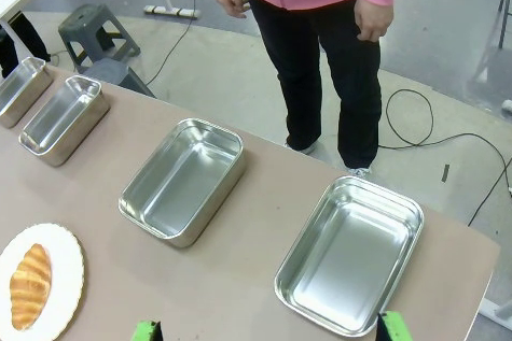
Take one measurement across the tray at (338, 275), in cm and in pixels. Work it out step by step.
Actual span ≈ 13.5 cm
Edges: (304, 227), (397, 280)
Span in the image = √((397 - 304)² + (280 - 227)²) = 107 px
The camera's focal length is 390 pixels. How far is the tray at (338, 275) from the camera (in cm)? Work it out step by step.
Depth = focal length · actual span / span in the image = 390 · 13.5 / 107 = 49.2 cm
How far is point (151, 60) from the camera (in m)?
2.196
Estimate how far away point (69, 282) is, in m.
0.561
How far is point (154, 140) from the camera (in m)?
0.662
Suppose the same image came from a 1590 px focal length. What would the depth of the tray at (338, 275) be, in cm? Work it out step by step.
Depth = focal length · actual span / span in the image = 1590 · 13.5 / 107 = 200.6 cm
